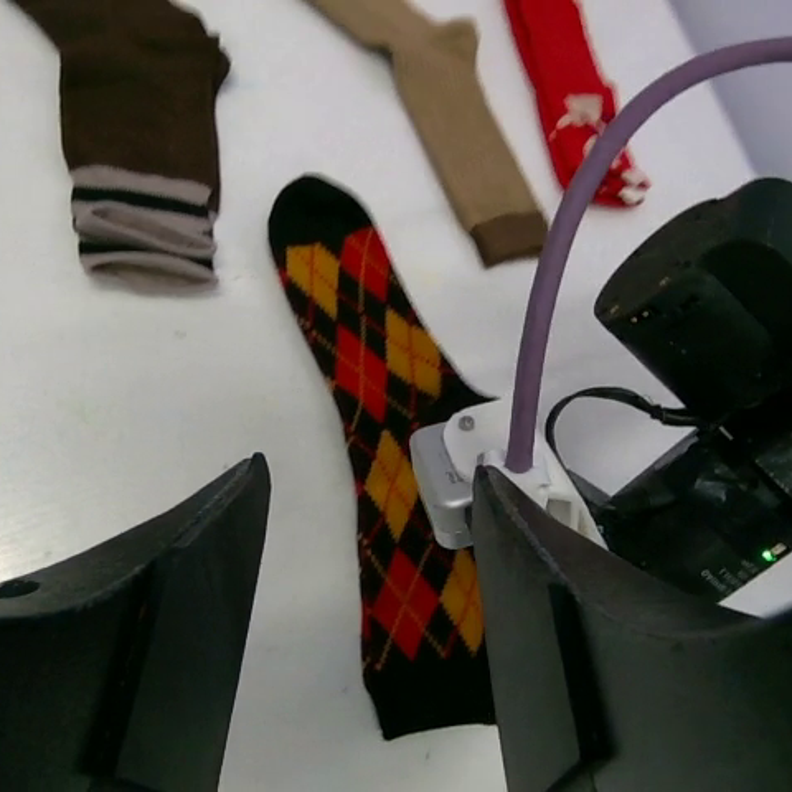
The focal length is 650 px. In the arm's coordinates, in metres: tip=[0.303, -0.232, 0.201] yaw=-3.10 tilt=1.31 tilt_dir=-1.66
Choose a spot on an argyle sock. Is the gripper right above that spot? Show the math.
Argyle sock: pixel (391, 380)
Spot straight below the gripper: (207, 574)
Error right in the picture ≈ 0.090 m
Error up in the picture ≈ 0.116 m
Picture right, in the arm's axes = (cos(yaw), sin(yaw)) = (cos(-3.10), sin(-3.10)) = (-0.999, -0.042)
Picture up, in the arm's axes = (-sin(yaw), cos(yaw)) = (0.042, -0.999)
Move = error right * picture right + error up * picture up = 0.090 * (-0.999, -0.042) + 0.116 * (0.042, -0.999) = (-0.085, -0.120) m
Target = tip + move = (0.303, -0.232) + (-0.085, -0.120) = (0.218, -0.352) m
Length of the move = sqrt((-0.085)^2 + (-0.120)^2) = 0.147 m
Lined up (within 0.02 m)? 0.147 >= 0.02, so no
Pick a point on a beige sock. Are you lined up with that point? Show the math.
Beige sock: pixel (433, 53)
Spot straight below the gripper: (207, 574)
Error right in the picture ≈ 0.114 m
Error up in the picture ≈ 0.386 m
Picture right, in the arm's axes = (cos(yaw), sin(yaw)) = (cos(-3.10), sin(-3.10)) = (-0.999, -0.042)
Picture up, in the arm's axes = (-sin(yaw), cos(yaw)) = (0.042, -0.999)
Move = error right * picture right + error up * picture up = 0.114 * (-0.999, -0.042) + 0.386 * (0.042, -0.999) = (-0.098, -0.390) m
Target = tip + move = (0.303, -0.232) + (-0.098, -0.390) = (0.205, -0.622) m
Length of the move = sqrt((-0.098)^2 + (-0.390)^2) = 0.402 m
Lined up (within 0.02 m)? 0.402 >= 0.02, so no
